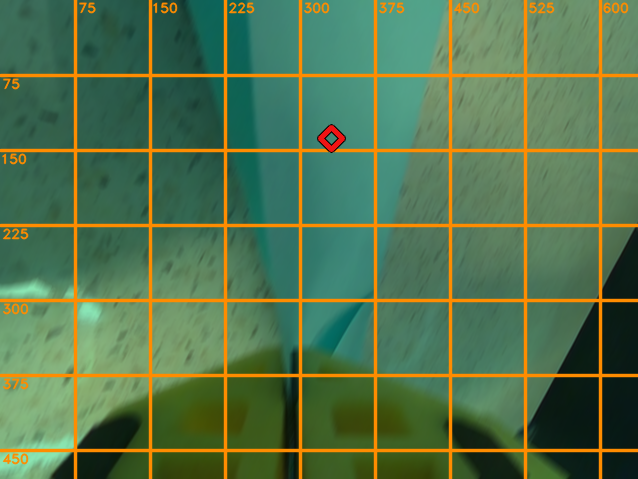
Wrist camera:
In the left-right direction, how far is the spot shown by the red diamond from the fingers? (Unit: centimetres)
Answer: 1.1 centimetres right
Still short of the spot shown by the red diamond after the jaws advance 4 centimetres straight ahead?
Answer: yes
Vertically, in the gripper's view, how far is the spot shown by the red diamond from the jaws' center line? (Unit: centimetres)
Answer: 3.0 centimetres up
